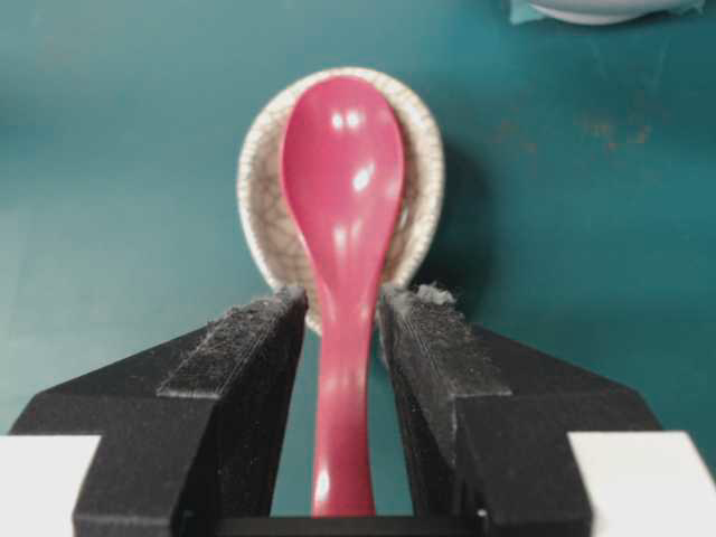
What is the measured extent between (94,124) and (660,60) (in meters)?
0.20

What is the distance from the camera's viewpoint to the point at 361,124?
22.3cm

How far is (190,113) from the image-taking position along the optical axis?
26.9 cm

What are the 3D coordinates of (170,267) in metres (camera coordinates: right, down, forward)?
(-0.061, -0.004, 0.244)

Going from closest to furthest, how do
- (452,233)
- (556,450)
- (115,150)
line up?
(556,450)
(452,233)
(115,150)

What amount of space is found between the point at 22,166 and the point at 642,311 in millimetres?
223

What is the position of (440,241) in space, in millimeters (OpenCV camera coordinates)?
(27, -12, 229)

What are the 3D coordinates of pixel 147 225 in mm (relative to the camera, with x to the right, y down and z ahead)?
(-72, -19, 253)

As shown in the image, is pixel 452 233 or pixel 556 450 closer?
pixel 556 450

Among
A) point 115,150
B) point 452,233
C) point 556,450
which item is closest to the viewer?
point 556,450

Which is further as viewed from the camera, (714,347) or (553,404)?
(714,347)

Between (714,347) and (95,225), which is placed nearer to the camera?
(714,347)

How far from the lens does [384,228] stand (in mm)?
209

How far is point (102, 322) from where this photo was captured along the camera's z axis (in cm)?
24.0

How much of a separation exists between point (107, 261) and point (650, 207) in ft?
0.58

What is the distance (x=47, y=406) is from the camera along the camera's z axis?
0.302 ft

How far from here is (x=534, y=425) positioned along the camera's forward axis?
89mm

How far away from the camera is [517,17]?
0.847 ft

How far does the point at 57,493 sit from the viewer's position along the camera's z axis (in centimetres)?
7.7

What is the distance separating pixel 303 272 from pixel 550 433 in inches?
5.46

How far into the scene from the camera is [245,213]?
0.22 m
